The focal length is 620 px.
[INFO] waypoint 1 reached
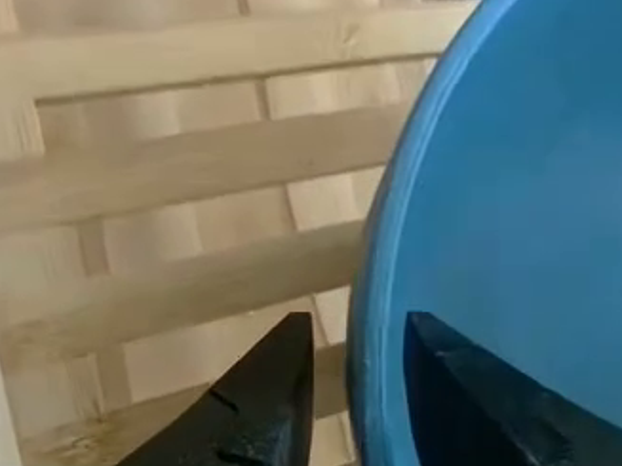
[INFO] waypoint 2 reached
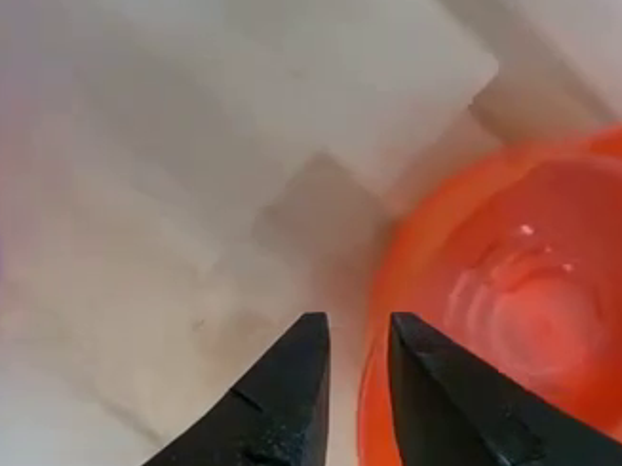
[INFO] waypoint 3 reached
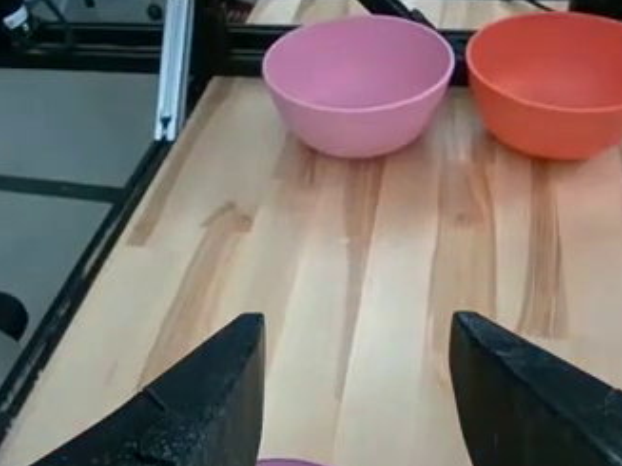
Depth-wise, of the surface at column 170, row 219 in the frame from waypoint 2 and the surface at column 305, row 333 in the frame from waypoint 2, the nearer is the surface at column 305, row 333 in the frame from waypoint 2.
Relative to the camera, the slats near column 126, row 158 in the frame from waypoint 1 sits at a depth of 13 centimetres.
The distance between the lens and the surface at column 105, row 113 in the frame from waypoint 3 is 213 centimetres.
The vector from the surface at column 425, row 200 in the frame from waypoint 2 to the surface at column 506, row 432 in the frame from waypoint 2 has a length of 10 centimetres.
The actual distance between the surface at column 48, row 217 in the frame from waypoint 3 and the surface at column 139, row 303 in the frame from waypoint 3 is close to 148 centimetres.
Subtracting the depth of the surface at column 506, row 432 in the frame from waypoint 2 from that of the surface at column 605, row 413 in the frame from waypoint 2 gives 11 centimetres.
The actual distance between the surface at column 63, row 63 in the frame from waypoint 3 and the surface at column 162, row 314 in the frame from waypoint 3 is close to 38 centimetres.
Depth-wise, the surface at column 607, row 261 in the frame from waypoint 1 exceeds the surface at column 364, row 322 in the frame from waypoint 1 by 4 centimetres.
